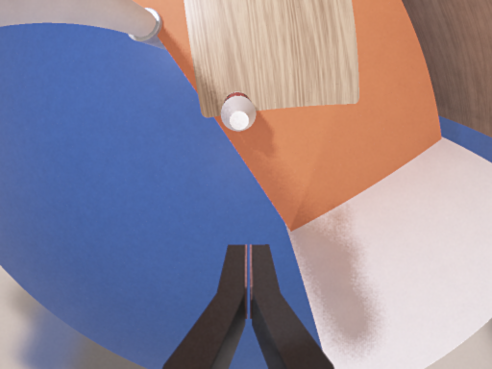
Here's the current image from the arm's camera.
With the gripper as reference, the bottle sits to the left.
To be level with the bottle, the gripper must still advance 29.1cm.
